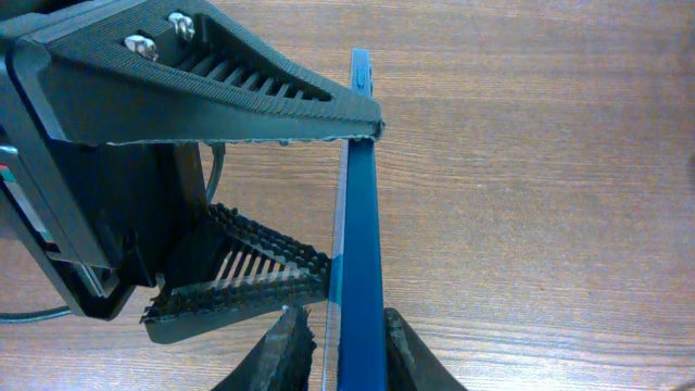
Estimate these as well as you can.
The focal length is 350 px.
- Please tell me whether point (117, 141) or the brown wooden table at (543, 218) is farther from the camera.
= brown wooden table at (543, 218)
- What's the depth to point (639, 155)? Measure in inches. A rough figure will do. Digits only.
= 15
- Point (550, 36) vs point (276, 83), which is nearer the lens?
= point (276, 83)
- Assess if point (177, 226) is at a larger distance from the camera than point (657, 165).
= no
